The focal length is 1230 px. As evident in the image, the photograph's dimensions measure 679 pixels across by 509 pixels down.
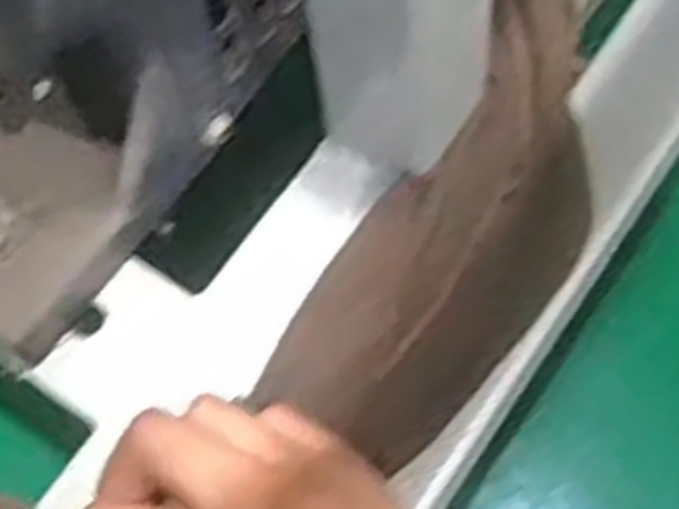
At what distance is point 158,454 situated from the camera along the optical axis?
0.346m

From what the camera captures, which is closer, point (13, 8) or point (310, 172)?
point (13, 8)

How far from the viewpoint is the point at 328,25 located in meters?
0.353

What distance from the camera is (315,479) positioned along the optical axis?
0.338 meters

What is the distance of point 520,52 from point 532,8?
0.057 feet

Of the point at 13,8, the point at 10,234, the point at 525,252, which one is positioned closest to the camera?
the point at 13,8

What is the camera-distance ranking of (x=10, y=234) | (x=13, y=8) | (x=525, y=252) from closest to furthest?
(x=13, y=8), (x=10, y=234), (x=525, y=252)

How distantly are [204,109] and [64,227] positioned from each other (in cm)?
5.8

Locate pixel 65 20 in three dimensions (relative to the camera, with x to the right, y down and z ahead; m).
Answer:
(-0.075, -0.064, 0.339)

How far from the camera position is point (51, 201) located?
39.0 cm

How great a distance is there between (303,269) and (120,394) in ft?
0.229

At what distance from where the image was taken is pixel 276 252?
0.410 metres

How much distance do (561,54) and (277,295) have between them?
127 mm

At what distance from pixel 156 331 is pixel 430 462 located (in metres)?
0.107

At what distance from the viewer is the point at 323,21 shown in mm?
355

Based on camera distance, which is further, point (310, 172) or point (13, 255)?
point (310, 172)

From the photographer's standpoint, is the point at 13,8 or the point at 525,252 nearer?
the point at 13,8

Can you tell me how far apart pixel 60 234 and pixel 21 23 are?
0.074 meters

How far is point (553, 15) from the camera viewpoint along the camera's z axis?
16.47 inches

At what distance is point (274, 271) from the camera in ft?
1.329

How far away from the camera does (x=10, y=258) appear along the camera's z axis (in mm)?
388

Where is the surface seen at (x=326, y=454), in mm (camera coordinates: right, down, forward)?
(-4, 57, 351)

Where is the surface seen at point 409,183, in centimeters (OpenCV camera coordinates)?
(2.3, -2.3, 40.3)
